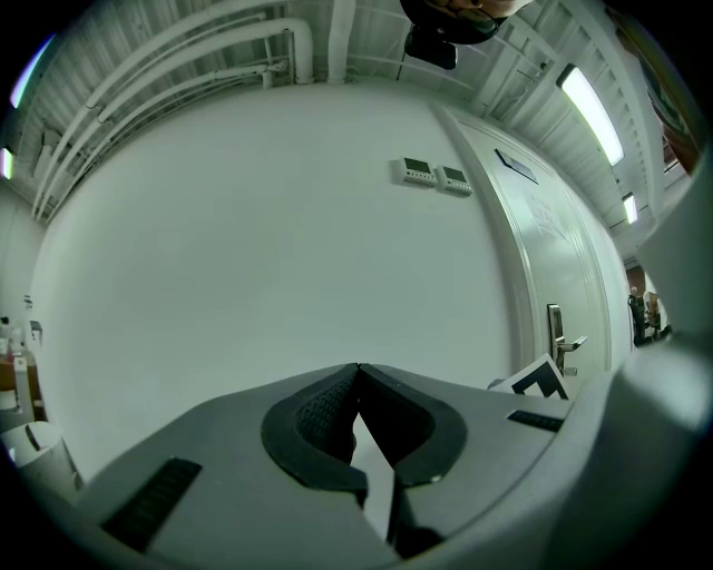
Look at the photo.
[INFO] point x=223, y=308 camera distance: 24 cm.
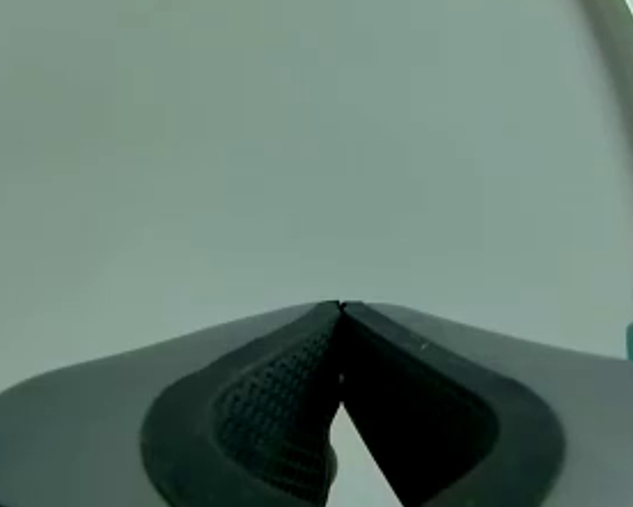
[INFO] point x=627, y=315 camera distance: 28 cm.
